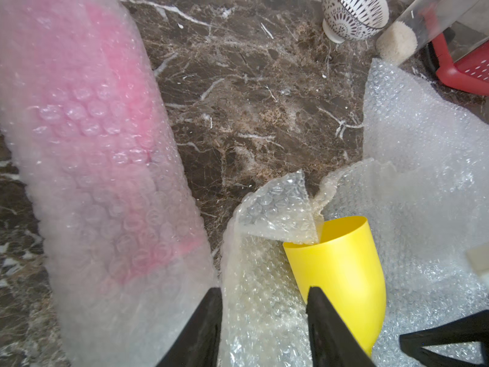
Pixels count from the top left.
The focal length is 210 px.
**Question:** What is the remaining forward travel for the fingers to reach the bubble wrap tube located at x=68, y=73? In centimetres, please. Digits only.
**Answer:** 6.3

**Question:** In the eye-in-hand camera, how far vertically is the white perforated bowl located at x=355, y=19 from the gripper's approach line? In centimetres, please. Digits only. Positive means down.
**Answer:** -14.7

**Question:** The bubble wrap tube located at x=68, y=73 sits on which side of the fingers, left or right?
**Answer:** left

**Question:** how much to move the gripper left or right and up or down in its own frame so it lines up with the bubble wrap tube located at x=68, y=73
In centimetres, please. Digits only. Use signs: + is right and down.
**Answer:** -10.7, -8.8

